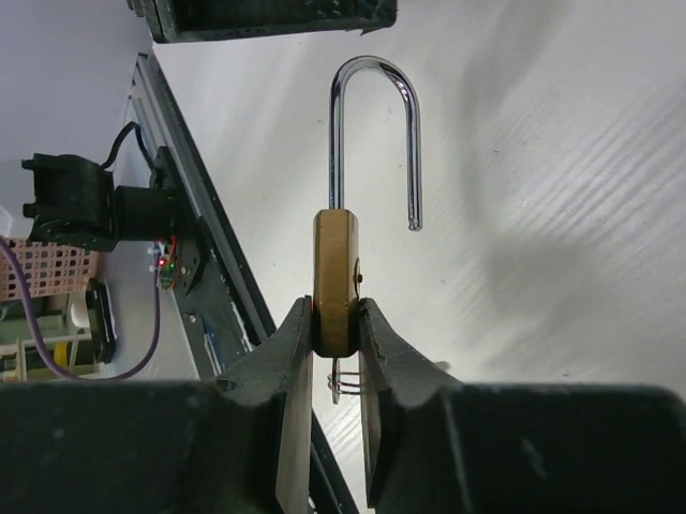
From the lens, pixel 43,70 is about 60.5 cm away.
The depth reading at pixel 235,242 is 39.7 cm.
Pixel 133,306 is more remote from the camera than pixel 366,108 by 40.5 cm.
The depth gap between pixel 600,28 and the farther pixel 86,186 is 25.0 cm.
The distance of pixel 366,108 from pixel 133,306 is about 56.0 cm.
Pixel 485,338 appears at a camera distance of 19.8 cm.
